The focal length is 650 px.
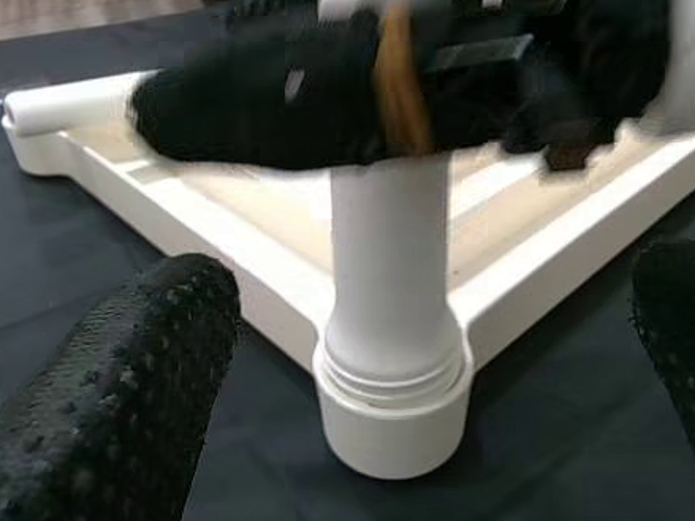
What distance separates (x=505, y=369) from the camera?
9.99 inches

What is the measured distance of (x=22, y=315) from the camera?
11.76 inches

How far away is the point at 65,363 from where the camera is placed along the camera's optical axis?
0.227ft

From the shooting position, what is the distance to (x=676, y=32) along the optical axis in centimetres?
10.9

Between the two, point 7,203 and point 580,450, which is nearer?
point 580,450

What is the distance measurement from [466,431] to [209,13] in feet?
2.256

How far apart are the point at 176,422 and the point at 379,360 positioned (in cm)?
12.2

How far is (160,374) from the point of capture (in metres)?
0.074

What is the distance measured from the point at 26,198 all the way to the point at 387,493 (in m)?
0.293

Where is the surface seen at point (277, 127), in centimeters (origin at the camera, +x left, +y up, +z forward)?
(1.3, 2.6, 12.4)

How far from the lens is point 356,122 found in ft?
0.407

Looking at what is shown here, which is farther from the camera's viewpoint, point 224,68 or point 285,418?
point 285,418

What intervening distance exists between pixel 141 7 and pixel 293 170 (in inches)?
45.96

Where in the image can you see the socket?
[391, 409]

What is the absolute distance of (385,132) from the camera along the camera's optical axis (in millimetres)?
126

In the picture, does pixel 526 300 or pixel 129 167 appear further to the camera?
pixel 129 167

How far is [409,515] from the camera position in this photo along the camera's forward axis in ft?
0.673

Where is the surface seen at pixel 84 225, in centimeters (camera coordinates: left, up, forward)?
(14.4, 2.0, 36.3)
